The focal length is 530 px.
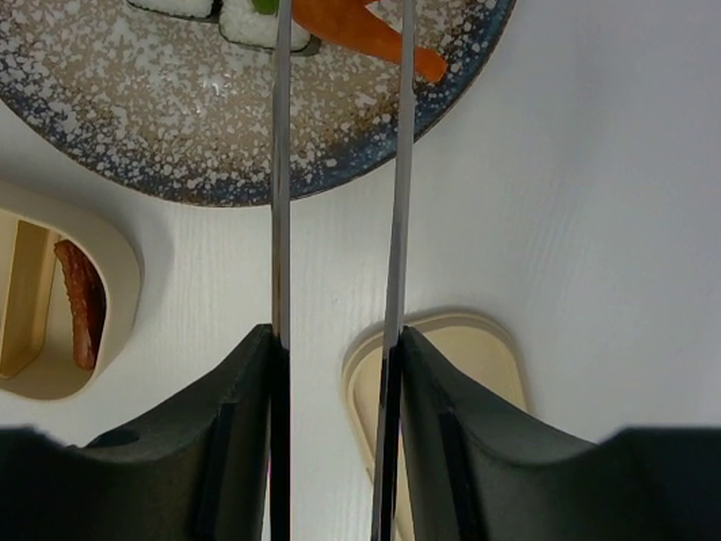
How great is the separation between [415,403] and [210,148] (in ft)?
0.638

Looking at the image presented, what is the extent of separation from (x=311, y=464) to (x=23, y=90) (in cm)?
25.9

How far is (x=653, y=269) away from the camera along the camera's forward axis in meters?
0.280

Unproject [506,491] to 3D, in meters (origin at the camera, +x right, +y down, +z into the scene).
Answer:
(0.014, 0.021, 0.051)

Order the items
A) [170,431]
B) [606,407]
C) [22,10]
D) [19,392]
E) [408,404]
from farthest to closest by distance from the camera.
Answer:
[606,407]
[19,392]
[22,10]
[408,404]
[170,431]

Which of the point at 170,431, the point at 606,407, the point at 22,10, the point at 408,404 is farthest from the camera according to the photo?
the point at 606,407

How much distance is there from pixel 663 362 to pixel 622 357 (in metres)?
0.022

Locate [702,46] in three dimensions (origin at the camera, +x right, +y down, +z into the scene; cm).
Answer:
(15.7, -10.3, 24.5)

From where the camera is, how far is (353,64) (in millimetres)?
247

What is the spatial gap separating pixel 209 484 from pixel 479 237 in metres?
0.228

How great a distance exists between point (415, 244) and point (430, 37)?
0.331 ft

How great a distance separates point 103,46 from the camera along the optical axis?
249mm

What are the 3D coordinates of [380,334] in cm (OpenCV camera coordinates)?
(1.1, 3.5, 29.5)

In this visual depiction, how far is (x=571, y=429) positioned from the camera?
313 millimetres

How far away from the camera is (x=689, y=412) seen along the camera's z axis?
0.306 meters

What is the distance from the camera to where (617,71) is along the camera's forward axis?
25.0 centimetres

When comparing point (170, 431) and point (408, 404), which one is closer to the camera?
point (170, 431)

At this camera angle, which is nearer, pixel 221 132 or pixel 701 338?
pixel 221 132

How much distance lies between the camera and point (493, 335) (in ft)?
0.945

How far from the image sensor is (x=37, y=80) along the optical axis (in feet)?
0.823

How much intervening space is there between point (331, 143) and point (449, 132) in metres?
0.058

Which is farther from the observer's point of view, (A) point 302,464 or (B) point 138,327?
(A) point 302,464

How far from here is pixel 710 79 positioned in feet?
0.818
